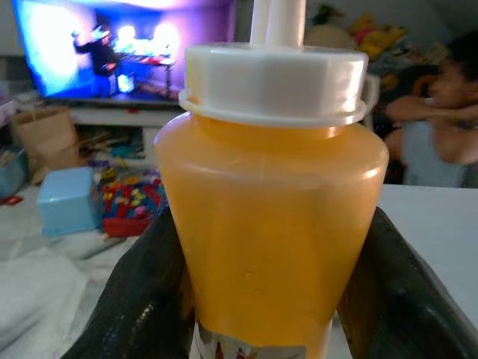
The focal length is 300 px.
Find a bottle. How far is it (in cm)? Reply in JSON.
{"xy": [279, 276], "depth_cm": 6.1}
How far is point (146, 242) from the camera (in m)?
0.064
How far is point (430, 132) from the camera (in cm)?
94.9
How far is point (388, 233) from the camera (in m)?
0.065
